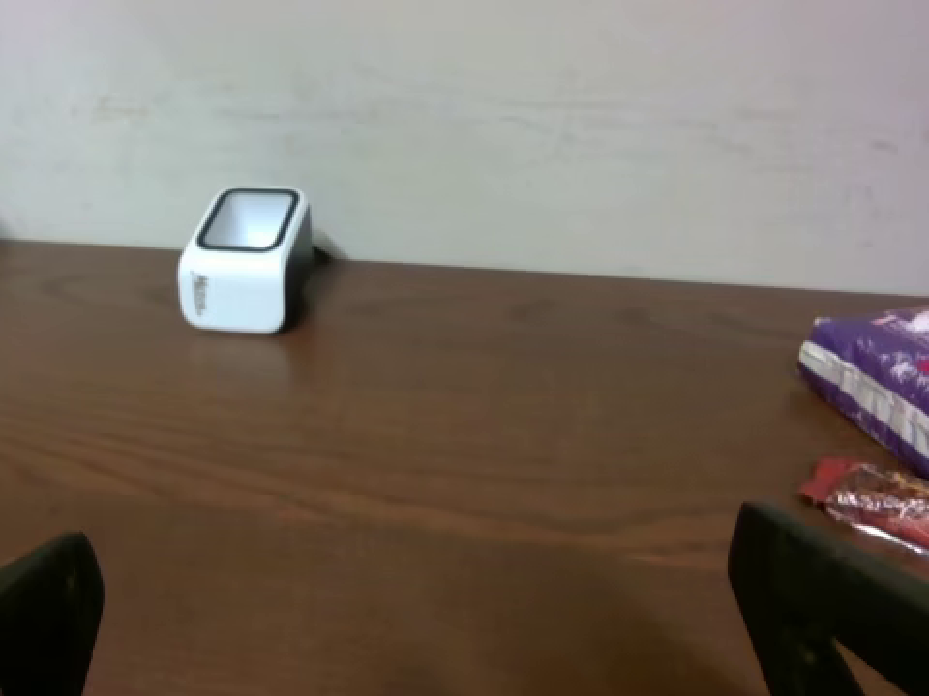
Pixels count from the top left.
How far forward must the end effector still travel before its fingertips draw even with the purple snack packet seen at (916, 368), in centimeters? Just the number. 25.1
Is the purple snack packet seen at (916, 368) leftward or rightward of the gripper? right
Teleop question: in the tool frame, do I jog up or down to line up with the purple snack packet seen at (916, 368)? down
